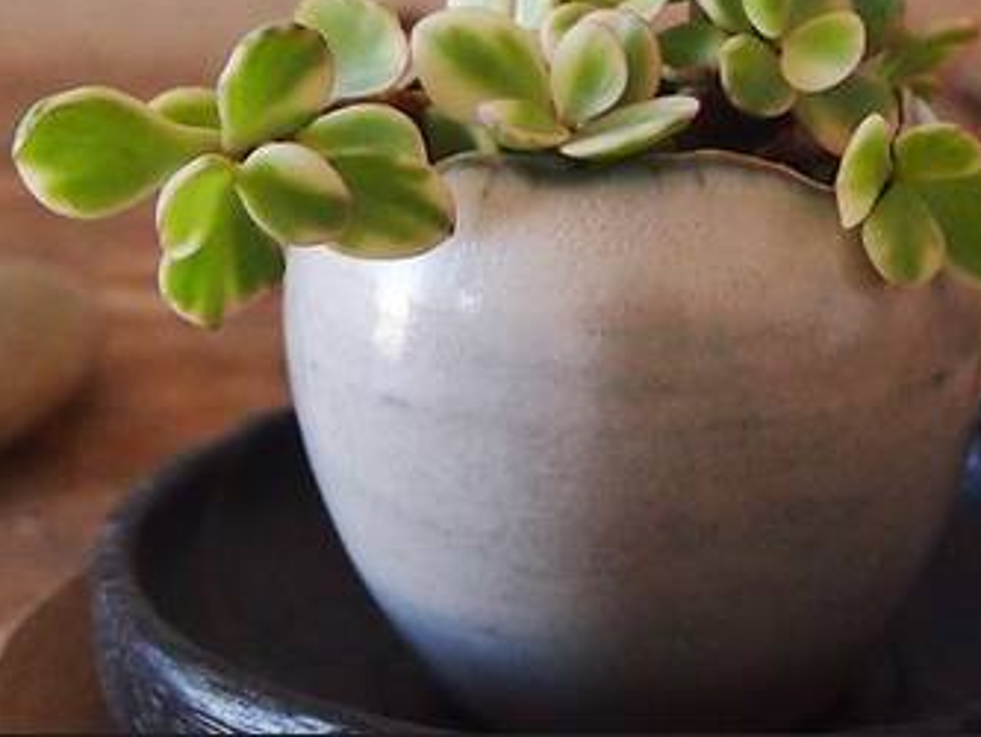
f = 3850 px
the green fleshy leaf at [101, 151] depth estimate: 39cm
closer to viewer the spot at pixel [240, 476] vs the glazed pot rim: The glazed pot rim
the spot at pixel [307, 119] z-depth: 39cm
measured depth of the spot at pixel [469, 98]: 41cm
